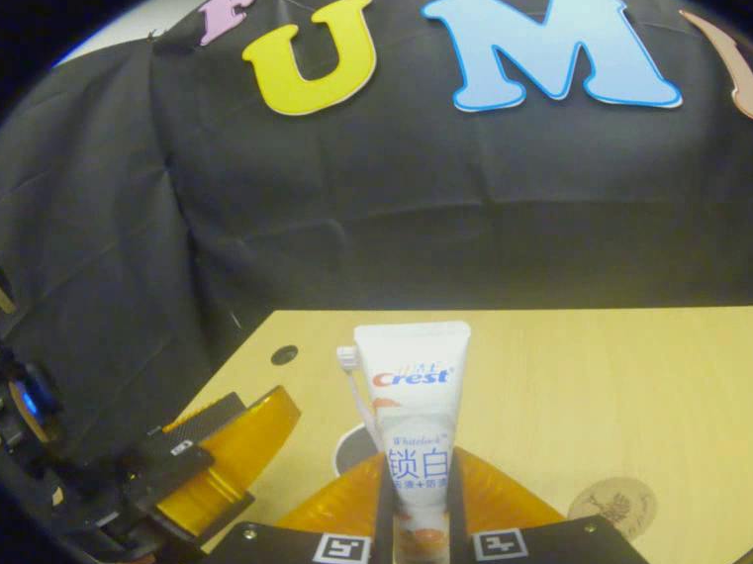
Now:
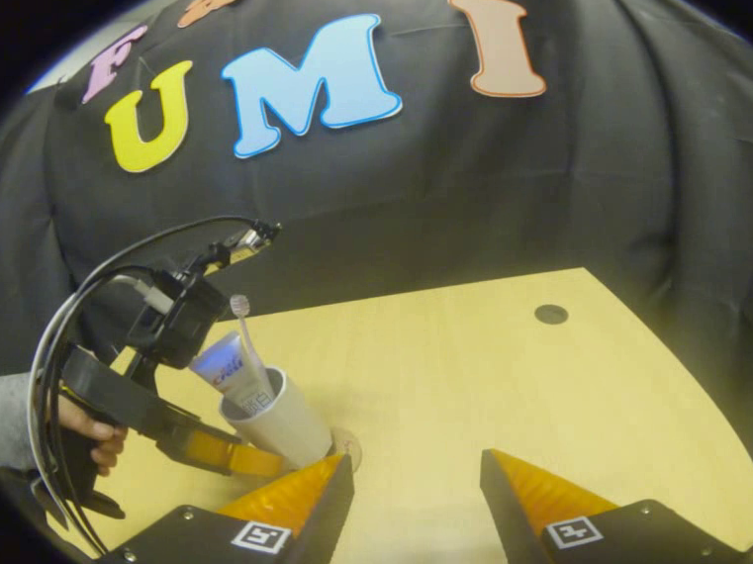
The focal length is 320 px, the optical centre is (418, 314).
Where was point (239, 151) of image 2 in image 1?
[462, 103]
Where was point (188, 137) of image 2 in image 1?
[376, 78]
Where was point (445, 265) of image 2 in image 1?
[688, 284]
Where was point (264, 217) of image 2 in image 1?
[495, 189]
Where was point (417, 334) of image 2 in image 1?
[688, 368]
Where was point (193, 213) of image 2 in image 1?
[386, 171]
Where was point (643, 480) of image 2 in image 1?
out of view
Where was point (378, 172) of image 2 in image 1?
[648, 166]
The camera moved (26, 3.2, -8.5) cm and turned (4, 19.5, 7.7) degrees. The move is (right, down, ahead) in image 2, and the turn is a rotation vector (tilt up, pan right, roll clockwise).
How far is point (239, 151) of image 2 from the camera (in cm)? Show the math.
In image 1: (462, 103)
Lens distortion: too large to triangulate
Depth by eye ≈ 51.2 cm
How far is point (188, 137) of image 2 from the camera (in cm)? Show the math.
In image 1: (376, 78)
Lens distortion: too large to triangulate
Depth by eye ≈ 47.0 cm
